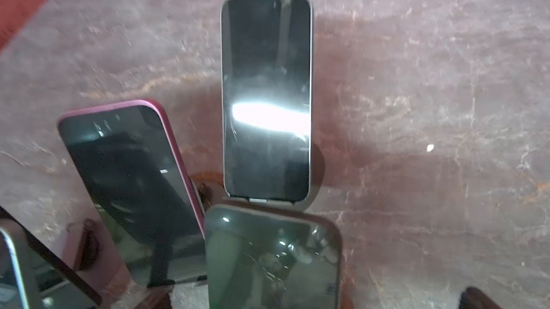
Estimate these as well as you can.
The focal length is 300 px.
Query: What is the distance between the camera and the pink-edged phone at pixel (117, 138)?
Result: 0.196 m
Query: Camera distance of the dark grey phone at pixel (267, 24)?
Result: 0.218 m
